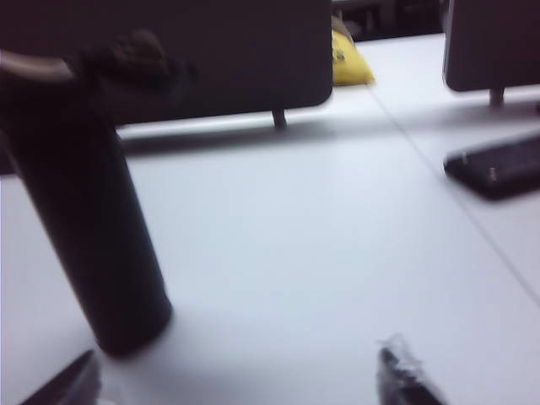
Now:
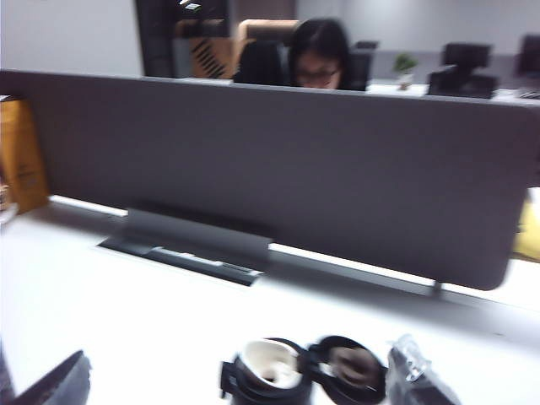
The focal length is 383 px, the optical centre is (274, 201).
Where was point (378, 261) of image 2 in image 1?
[220, 108]
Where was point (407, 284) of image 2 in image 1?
[253, 125]
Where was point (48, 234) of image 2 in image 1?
out of view
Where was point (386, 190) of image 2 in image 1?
[203, 23]
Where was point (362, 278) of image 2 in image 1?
[210, 132]
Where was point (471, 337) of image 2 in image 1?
[314, 141]
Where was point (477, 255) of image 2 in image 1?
[303, 70]
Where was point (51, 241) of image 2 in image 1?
out of view
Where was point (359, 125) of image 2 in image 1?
out of view
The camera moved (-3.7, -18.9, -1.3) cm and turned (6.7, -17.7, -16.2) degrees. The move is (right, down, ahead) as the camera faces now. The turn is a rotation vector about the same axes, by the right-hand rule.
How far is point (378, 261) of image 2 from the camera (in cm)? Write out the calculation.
Match in image 1: (220, 108)
Lens distortion: small
Without the rotation = (220, 108) rotated by (-6.7, 17.7, 16.2) degrees = (360, 159)
Parallax in y = 159 - 261 = -102 px
Pixels from centre = 159 - 201 = -42 px
Depth = (focal length * move down - pixels from centre * move ahead) / parallax = (383 * (-18.9) - (-42) * (-1.3)) / (-102) = (-7238.7 - 54.6) / (-102) = -7293.3 / (-102) = 71.5 cm
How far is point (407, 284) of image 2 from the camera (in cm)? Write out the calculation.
Match in image 1: (253, 125)
Lens distortion: small
Without the rotation = (253, 125) rotated by (-6.7, 17.7, 16.2) degrees = (388, 183)
Parallax in y = 183 - 284 = -101 px
Pixels from centre = 183 - 201 = -18 px
Depth = (focal length * move down - pixels from centre * move ahead) / parallax = (383 * (-18.9) - (-18) * (-1.3)) / (-101) = (-7238.7 - 23.4) / (-101) = -7262.1 / (-101) = 71.9 cm
